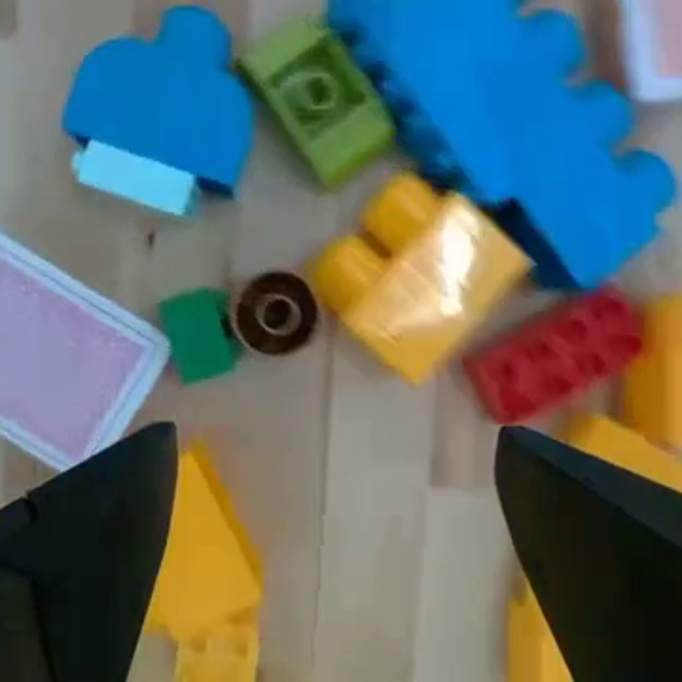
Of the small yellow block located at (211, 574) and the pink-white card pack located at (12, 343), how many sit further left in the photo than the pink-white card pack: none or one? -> None.
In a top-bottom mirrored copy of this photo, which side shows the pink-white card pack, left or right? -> Left.
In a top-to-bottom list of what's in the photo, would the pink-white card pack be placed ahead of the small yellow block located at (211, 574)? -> Yes.
